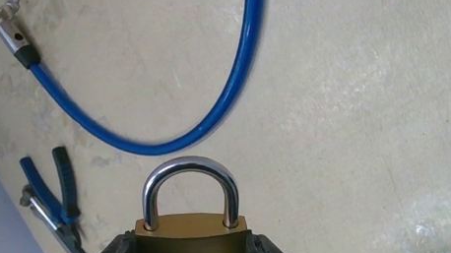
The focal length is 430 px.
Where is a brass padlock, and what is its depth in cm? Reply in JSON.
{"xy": [190, 244], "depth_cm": 14.8}
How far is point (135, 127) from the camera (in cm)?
45.9
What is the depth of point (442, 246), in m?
0.302
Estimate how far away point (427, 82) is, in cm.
27.0
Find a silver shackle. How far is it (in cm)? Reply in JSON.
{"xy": [184, 163], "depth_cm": 14.8}
